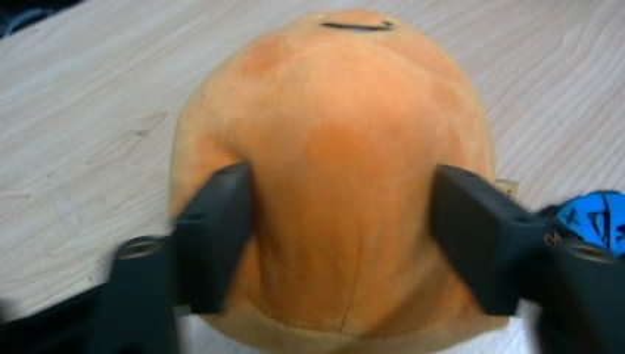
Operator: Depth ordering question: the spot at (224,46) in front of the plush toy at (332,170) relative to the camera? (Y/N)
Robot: N
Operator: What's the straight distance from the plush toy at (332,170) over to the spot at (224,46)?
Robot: ~21.7 centimeters
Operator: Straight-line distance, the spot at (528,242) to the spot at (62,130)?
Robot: ~28.8 centimeters
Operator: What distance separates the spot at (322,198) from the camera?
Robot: ~9.2 centimeters
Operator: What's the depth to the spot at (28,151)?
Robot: ~22.6 centimeters
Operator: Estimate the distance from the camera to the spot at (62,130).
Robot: ~23.4 centimeters
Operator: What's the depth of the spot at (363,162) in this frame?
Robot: ~9.3 centimeters
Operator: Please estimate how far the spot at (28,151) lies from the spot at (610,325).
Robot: ~30.8 centimeters
